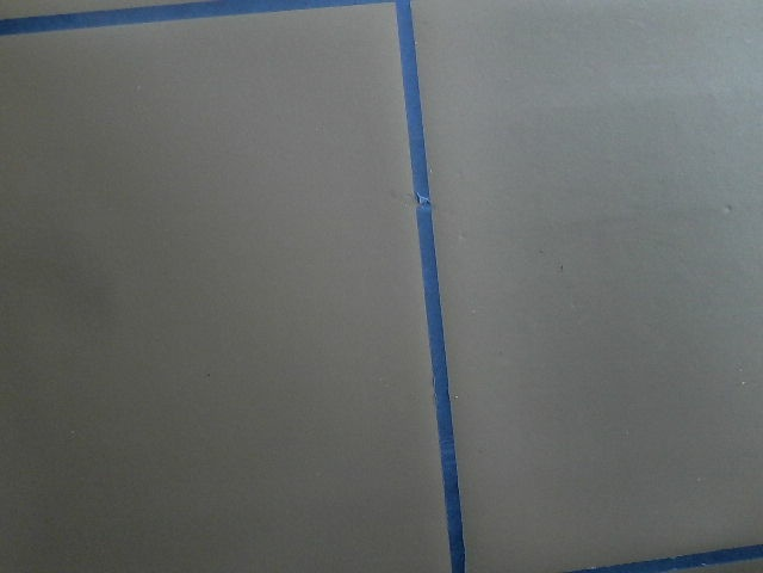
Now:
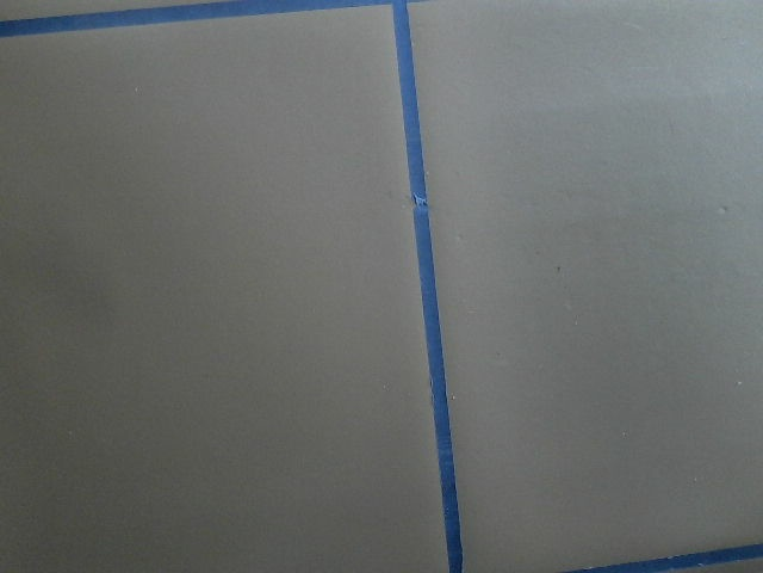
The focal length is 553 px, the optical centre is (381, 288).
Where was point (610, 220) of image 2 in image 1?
[614, 219]
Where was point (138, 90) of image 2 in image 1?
[141, 88]
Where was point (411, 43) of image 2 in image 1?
[414, 41]
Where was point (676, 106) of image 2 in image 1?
[680, 105]
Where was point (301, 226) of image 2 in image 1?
[303, 225]
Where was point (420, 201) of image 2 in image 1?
[423, 200]
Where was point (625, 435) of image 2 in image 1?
[628, 434]
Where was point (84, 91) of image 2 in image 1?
[86, 89]
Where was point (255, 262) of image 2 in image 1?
[258, 260]
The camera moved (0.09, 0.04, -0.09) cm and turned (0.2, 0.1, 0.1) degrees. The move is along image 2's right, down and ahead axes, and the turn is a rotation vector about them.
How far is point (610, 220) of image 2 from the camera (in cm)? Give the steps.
In image 1: (614, 219)
Lens distortion: small
With the camera's turn undone = (614, 219) rotated by (-0.2, -0.1, -0.1) degrees = (613, 221)
Disparity in x = 613 - 610 = 3 px, too small to triangulate
Estimated depth ≈ 36.9 cm
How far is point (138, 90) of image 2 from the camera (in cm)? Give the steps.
In image 1: (141, 88)
Lens distortion: small
With the camera's turn undone = (141, 88) rotated by (-0.2, -0.1, -0.1) degrees = (140, 90)
Disparity in x = 140 - 138 = 2 px, too small to triangulate
Estimated depth ≈ 35.1 cm
